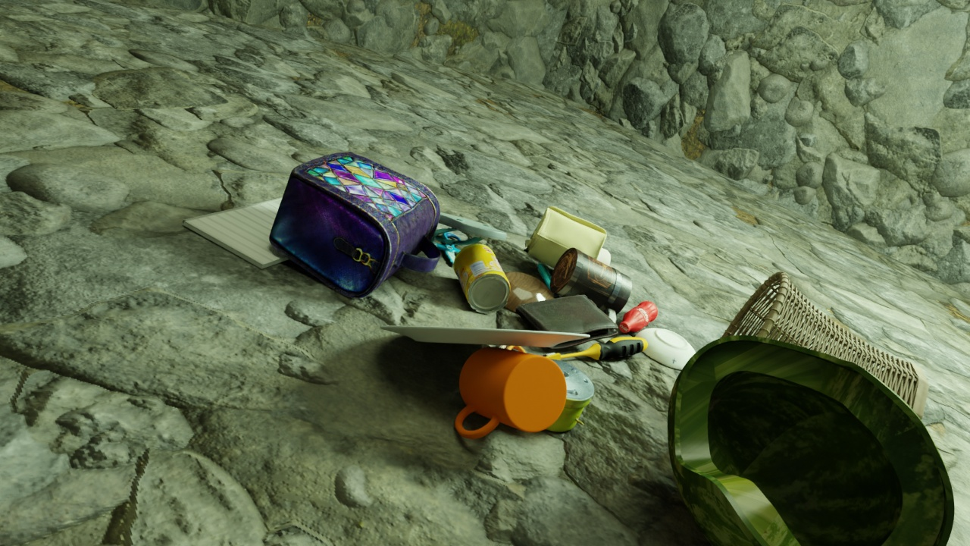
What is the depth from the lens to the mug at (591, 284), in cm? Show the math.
Edges: (554, 266), (626, 303)
Real size across the view: about 13.0 cm
Apparent size = sqrt((626 - 554)^2 + (303 - 266)^2) = 81 px
Focal length: about 700 px
Depth = focal length * real size / apparent size = 700 * 13.0 / 81 = 112.3 cm
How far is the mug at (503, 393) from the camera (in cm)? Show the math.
Edges: (459, 391), (566, 391)
Real size across the view: about 11.3 cm
Apparent size = 566 - 459 = 107 px
Depth = focal length * real size / apparent size = 700 * 11.3 / 107 = 73.9 cm
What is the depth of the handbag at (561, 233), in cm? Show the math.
Edges: (535, 229), (597, 257)
Real size across the view: about 11.9 cm
Apparent size = sqrt((597 - 535)^2 + (257 - 229)^2) = 68 px
Depth = focal length * real size / apparent size = 700 * 11.9 / 68 = 122.5 cm
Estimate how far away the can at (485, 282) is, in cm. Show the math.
Edges: (468, 245), (496, 311)
Real size across the view: about 10.7 cm
Apparent size = sqrt((496 - 468)^2 + (311 - 245)^2) = 72 px
Depth = focal length * real size / apparent size = 700 * 10.7 / 72 = 104.0 cm
